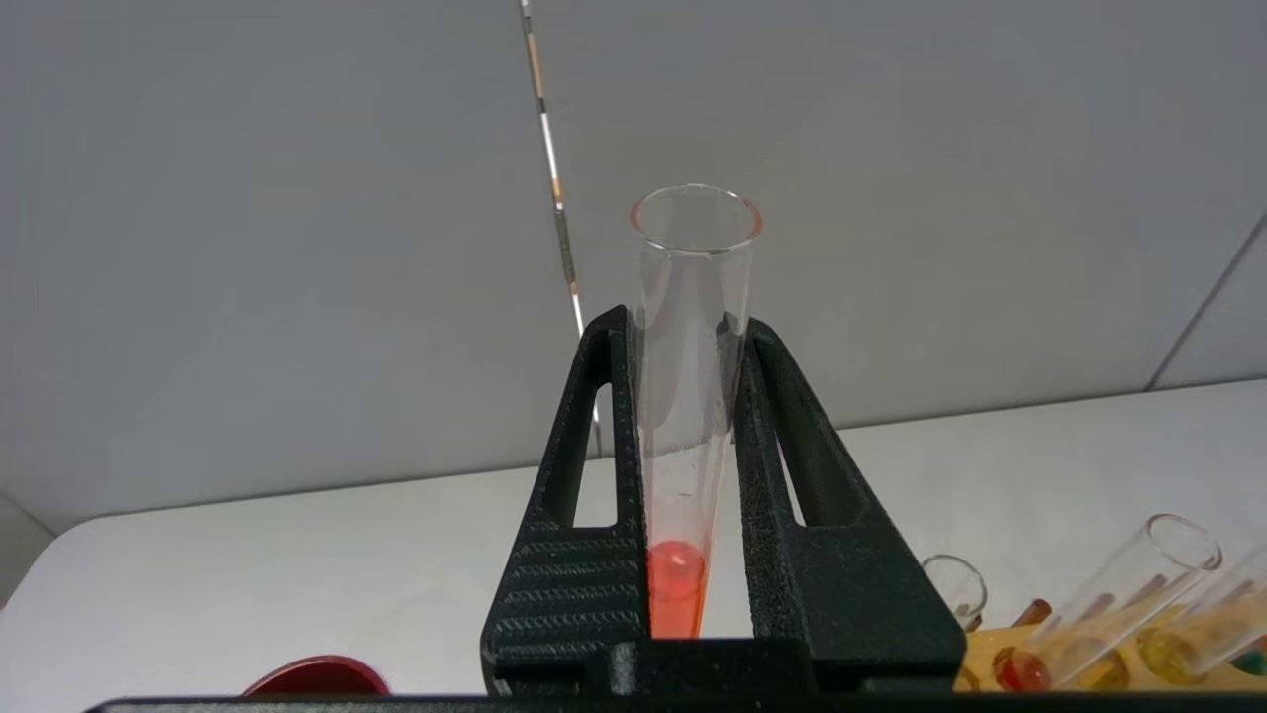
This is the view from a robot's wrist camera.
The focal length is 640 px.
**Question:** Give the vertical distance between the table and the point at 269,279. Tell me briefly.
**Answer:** It's 18.4cm up.

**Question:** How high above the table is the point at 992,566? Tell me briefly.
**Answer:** It's 0.0cm up.

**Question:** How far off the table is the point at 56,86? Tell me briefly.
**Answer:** It's 29.1cm up.

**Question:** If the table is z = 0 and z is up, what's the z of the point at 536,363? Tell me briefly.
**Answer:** Its height is 9.8cm.

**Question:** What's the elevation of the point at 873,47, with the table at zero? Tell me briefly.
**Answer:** Its height is 26.9cm.

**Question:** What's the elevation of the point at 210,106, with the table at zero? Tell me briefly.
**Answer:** It's 27.6cm up.

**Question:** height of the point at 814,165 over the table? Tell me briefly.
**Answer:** It's 21.3cm up.

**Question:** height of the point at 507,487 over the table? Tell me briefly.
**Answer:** Its height is 0.0cm.

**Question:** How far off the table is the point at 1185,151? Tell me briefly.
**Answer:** It's 19.8cm up.

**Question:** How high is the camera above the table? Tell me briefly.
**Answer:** The camera is at 36.6cm.

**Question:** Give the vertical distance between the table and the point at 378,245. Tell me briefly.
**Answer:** It's 19.7cm up.

